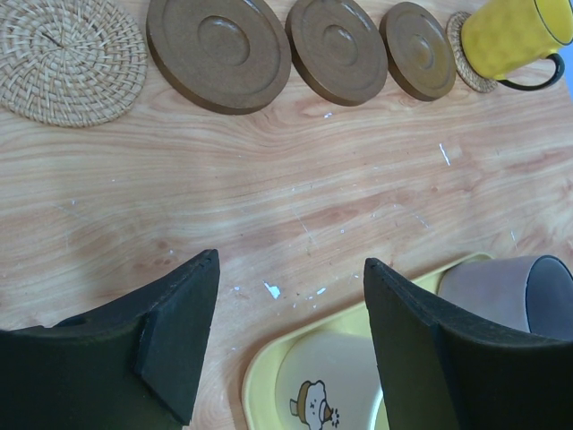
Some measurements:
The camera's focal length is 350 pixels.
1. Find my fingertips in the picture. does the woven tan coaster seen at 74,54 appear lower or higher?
Higher
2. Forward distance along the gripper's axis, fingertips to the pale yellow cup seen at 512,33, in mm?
About 317 mm
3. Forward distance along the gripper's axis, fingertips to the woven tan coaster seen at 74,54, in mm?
About 127 mm
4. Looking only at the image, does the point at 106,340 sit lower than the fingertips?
Yes
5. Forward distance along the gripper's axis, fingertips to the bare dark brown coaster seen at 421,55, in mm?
About 300 mm
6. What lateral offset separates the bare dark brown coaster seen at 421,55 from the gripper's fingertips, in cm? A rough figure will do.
Right 13 cm
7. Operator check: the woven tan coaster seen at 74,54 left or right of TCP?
Left
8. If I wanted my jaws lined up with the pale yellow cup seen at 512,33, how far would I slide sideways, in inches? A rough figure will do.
Right 9 in
